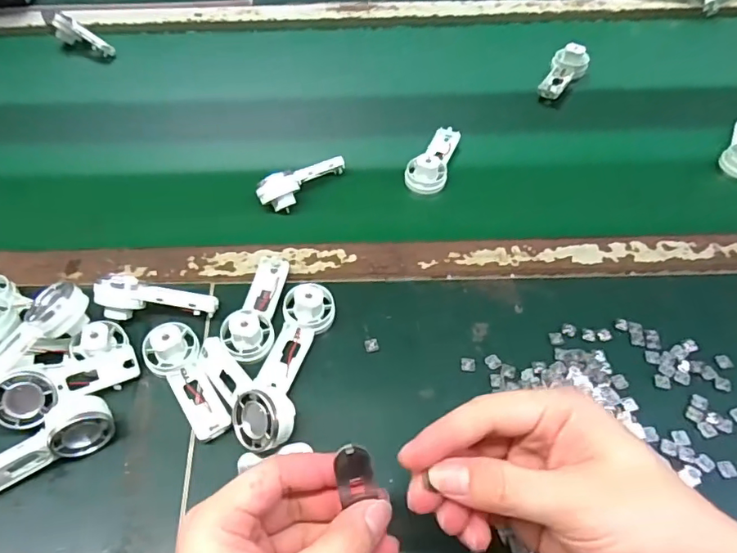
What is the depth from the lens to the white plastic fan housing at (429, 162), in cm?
51.5
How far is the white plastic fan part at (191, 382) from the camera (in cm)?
36.4
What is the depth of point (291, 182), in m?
0.476
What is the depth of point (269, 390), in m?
0.351
